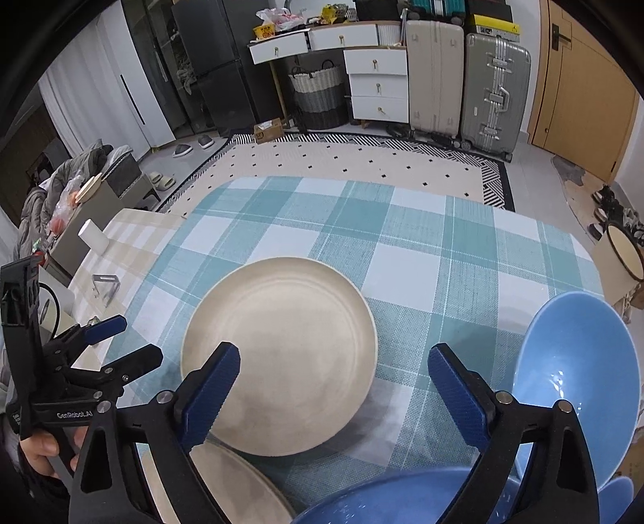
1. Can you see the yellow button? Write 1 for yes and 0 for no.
0
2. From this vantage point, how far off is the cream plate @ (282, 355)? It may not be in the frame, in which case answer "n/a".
247 millimetres
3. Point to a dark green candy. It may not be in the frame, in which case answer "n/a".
n/a
